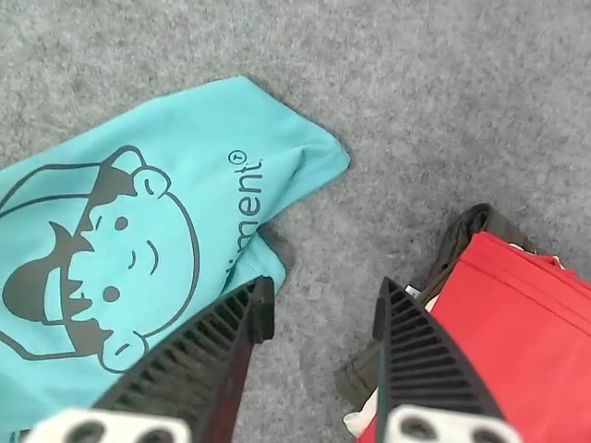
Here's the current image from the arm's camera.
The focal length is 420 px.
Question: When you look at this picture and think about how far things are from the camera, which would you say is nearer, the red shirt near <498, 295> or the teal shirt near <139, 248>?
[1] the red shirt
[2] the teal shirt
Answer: [1] the red shirt

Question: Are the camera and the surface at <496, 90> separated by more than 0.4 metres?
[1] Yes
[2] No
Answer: [2] No

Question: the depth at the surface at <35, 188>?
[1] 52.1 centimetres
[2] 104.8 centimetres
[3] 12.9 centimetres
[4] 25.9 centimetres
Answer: [4] 25.9 centimetres

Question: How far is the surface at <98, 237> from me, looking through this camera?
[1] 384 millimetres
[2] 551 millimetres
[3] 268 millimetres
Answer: [3] 268 millimetres

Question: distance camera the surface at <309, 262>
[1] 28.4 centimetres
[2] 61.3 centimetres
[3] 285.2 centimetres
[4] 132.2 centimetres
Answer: [1] 28.4 centimetres

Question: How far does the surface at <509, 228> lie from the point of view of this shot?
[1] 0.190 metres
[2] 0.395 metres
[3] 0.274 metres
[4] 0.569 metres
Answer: [3] 0.274 metres

